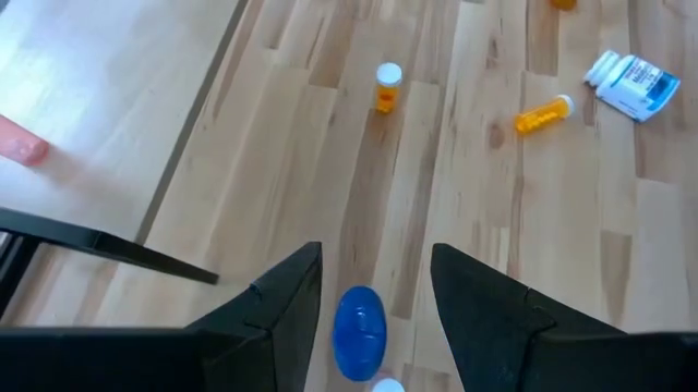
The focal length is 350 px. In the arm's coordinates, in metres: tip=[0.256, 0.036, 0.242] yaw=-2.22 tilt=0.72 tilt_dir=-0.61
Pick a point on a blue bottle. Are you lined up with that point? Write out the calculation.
Blue bottle: pixel (360, 333)
Where the gripper would land if lowered vertically: (372, 304)
Gap right in the image ≈ -0.010 m
Gap up in the image ≈ -0.021 m
Image right, in the arm's axes = (cos(yaw), sin(yaw)) = (cos(-2.22), sin(-2.22)) = (-0.605, -0.797)
Image up, in the arm's axes = (-sin(yaw), cos(yaw)) = (0.797, -0.605)
Move = gap right × image right + gap up × image up = -0.010 × (-0.605, -0.797) + (-0.021) × (0.797, -0.605) = (-0.011, 0.021) m
New position = tip + move = (0.256, 0.036) + (-0.011, 0.021) = (0.245, 0.057) m
Distance to move = √((-0.011)² + 0.021²) = 0.024 m
Lined up (within 0.02 m)? 0.024 ≥ 0.02, so no
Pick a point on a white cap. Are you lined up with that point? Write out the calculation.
White cap: pixel (388, 74)
Where the gripper would land if lowered vertically: (372, 304)
Gap right in the image ≈ 0.022 m
Gap up in the image ≈ 0.234 m
Image right, in the arm's axes = (cos(yaw), sin(yaw)) = (cos(-2.22), sin(-2.22)) = (-0.605, -0.797)
Image up, in the arm's axes = (-sin(yaw), cos(yaw)) = (0.797, -0.605)
Move = gap right × image right + gap up × image up = 0.022 × (-0.605, -0.797) + 0.234 × (0.797, -0.605) = (0.173, -0.159) m
New position = tip + move = (0.256, 0.036) + (0.173, -0.159) = (0.429, -0.123) m
Distance to move = √(0.173² + (-0.159)²) = 0.235 m
Lined up (within 0.02 m)? 0.235 ≥ 0.02, so no
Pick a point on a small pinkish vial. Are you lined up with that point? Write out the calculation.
Small pinkish vial: pixel (23, 146)
Where the gripper would land if lowered vertically: (372, 304)
Gap right in the image ≈ -0.238 m
Gap up in the image ≈ 0.098 m
Image right, in the arm's axes = (cos(yaw), sin(yaw)) = (cos(-2.22), sin(-2.22)) = (-0.605, -0.797)
Image up, in the arm's axes = (-sin(yaw), cos(yaw)) = (0.797, -0.605)
Move = gap right × image right + gap up × image up = -0.238 × (-0.605, -0.797) + 0.098 × (0.797, -0.605) = (0.222, 0.130) m
New position = tip + move = (0.256, 0.036) + (0.222, 0.130) = (0.478, 0.166) m
Distance to move = √(0.222² + 0.130²) = 0.257 m
Lined up (within 0.02 m)? 0.257 ≥ 0.02, so no
